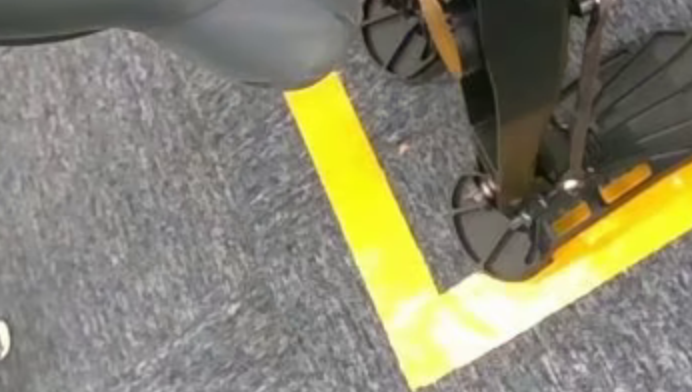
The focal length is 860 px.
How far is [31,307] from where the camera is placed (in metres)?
1.036

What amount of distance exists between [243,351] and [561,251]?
331mm

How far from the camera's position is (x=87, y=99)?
1027 mm

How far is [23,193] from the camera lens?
107.8 centimetres

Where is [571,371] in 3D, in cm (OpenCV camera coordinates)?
(16.6, 12.9, 62.2)

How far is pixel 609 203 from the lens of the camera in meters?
0.617

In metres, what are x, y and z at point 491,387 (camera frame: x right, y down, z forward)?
(0.113, 0.149, 0.658)

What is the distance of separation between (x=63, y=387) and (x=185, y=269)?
231 mm

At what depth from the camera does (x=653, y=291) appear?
23.48 inches

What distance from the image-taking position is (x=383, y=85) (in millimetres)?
774

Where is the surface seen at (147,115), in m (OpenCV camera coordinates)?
(-0.218, -0.088, 0.960)

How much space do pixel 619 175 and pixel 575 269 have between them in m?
0.077

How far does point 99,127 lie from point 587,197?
60.8 centimetres

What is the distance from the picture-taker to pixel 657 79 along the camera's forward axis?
602mm

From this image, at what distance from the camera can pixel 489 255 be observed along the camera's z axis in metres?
0.655

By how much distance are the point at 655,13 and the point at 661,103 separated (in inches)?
2.96

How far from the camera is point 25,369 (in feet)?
3.362
